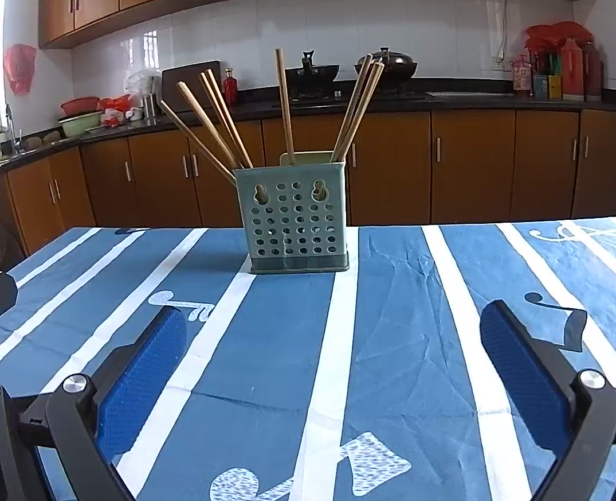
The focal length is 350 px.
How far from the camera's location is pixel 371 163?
1.503 meters

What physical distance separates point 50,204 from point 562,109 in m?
2.588

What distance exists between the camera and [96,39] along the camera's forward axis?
75.05 inches

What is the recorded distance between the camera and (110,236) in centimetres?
61.2

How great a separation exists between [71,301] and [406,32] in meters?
2.016

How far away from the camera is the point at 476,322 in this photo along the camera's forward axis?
12.81 inches

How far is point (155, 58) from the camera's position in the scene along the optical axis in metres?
1.935

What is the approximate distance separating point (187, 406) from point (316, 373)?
4.52 inches

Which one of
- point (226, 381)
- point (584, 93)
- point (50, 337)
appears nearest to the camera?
point (226, 381)

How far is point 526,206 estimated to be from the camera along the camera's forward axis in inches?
58.26

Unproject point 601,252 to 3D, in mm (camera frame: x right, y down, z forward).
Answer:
(434, 19, 394)

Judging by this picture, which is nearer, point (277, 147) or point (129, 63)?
point (277, 147)

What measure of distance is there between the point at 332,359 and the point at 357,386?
0.131 ft

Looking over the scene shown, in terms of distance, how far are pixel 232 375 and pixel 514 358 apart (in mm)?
262

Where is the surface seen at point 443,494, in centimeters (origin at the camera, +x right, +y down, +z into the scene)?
(8.2, 16.2, 17.7)

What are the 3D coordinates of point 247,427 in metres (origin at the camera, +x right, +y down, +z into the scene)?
(-0.048, 0.138, 0.247)

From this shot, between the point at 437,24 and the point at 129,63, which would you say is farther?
the point at 129,63

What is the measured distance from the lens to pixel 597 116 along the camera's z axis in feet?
3.958

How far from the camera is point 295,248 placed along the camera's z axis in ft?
1.454

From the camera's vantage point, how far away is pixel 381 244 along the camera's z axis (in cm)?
50.7

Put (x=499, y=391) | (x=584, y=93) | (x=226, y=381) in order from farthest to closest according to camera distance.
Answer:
(x=584, y=93), (x=226, y=381), (x=499, y=391)

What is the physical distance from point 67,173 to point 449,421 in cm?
204.8
